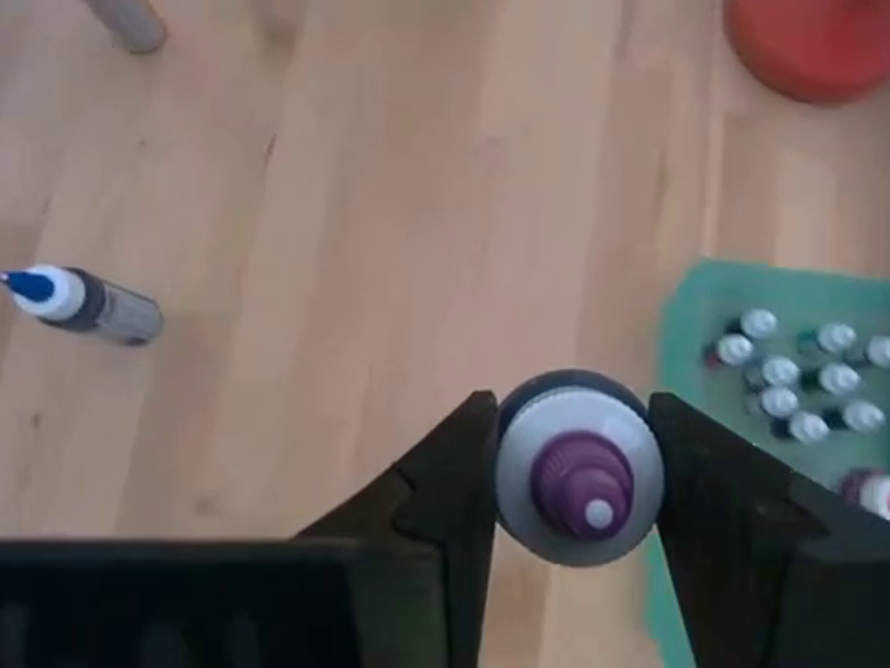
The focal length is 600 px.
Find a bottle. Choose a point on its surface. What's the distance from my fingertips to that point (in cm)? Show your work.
Where the fingertips would meet: at (570, 436), depth ≈ 10.9 cm
Bottle: at (67, 297), depth ≈ 31.5 cm
Forward = object depth - fingertip depth = 31.5 - 10.9 = 20.6 cm
Right of the fingertips ≈ -24.5 cm
Down from the fingertips ≈ -3.7 cm
Distance = √(forward² + right² + down²) = √(20.6² + (-24.5)² + (-3.7)²) = 32.2 cm
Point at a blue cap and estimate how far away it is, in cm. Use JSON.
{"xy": [30, 286], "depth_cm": 30.5}
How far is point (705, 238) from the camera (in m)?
0.451
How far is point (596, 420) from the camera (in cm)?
9.4
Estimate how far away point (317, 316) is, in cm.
41.9
